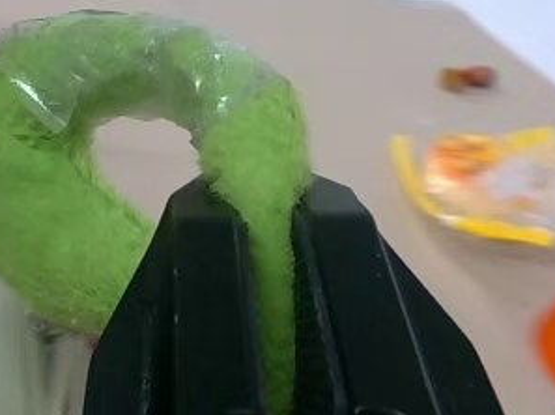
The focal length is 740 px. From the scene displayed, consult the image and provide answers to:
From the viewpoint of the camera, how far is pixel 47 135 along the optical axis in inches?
4.18

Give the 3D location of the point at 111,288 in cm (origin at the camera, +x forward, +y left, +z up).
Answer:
(10.3, 2.3, -1.1)

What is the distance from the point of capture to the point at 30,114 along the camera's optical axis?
0.352 feet

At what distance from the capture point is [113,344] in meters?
0.07

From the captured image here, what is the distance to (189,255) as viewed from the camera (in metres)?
0.07

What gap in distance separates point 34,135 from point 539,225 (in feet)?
1.32

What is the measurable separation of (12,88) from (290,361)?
6.2 cm

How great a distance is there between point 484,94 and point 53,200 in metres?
0.70

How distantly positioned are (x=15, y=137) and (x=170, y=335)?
0.05 m

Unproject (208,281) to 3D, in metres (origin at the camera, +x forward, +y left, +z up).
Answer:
(0.069, 0.006, -0.007)

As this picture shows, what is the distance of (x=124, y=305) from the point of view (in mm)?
72

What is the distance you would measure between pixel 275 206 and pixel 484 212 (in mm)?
427

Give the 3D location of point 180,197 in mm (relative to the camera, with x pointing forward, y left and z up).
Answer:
(86, 11, 1)

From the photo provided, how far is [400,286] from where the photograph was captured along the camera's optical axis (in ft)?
0.25

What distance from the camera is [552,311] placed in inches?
19.72

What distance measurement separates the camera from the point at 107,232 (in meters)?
0.11

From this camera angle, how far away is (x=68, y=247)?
0.342ft
